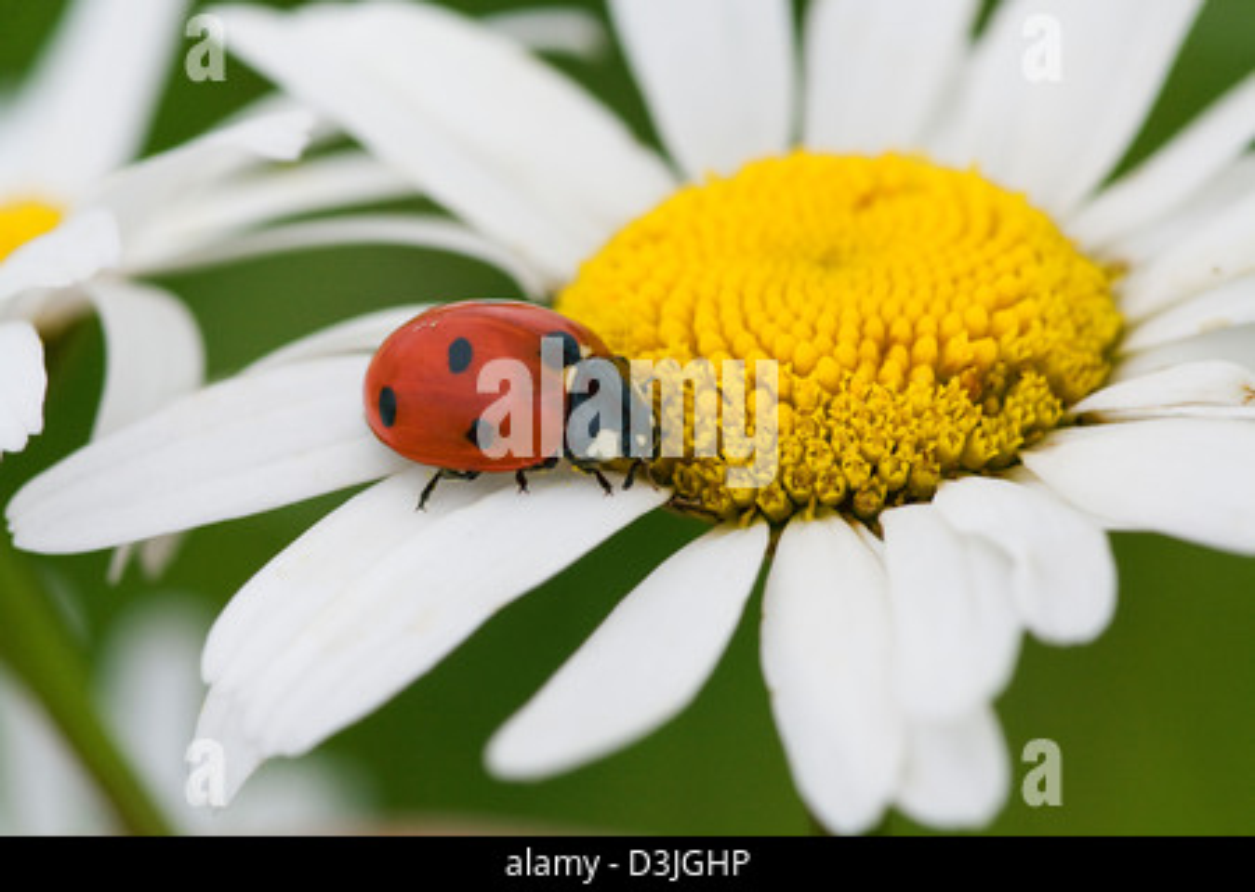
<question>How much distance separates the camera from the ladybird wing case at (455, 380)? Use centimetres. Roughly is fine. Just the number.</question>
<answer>6</answer>
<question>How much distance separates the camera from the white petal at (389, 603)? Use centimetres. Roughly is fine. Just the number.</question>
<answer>6</answer>
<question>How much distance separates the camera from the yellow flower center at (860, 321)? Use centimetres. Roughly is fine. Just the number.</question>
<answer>7</answer>
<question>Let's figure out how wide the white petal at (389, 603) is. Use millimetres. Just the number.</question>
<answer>4</answer>
